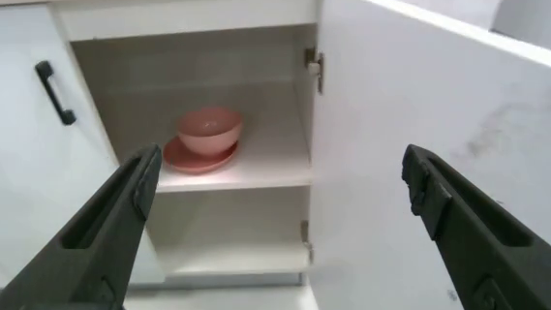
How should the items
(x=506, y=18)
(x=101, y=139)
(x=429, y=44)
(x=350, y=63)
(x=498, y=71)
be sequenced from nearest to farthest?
(x=498, y=71) → (x=429, y=44) → (x=350, y=63) → (x=101, y=139) → (x=506, y=18)

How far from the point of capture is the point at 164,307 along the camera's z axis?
0.82m

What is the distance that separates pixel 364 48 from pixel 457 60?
0.13 m

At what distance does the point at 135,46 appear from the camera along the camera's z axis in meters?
0.87

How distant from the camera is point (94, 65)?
88.1 centimetres

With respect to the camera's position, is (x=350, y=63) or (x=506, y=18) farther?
(x=506, y=18)

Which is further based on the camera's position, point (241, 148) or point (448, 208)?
point (241, 148)

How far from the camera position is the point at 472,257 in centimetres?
8.3

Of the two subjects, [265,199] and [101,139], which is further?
[265,199]

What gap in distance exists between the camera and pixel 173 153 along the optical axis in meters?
0.68

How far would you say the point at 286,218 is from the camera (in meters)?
0.88

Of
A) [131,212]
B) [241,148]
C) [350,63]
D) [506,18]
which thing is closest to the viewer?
[131,212]

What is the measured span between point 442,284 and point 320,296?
0.47 m

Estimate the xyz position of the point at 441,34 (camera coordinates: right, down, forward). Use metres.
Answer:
(0.114, -0.083, 0.222)

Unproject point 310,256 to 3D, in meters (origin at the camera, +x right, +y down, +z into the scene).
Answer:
(0.079, 0.233, 0.721)

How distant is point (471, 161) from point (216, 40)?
798 millimetres

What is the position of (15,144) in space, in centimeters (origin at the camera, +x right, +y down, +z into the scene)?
(-44.7, -1.8, 51.8)

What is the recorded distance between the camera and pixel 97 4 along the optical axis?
0.39 m

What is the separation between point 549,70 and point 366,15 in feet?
0.62

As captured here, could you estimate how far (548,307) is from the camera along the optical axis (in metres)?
0.06

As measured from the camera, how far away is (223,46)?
895 millimetres

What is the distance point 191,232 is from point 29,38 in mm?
592

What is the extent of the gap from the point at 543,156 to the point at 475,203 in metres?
0.11
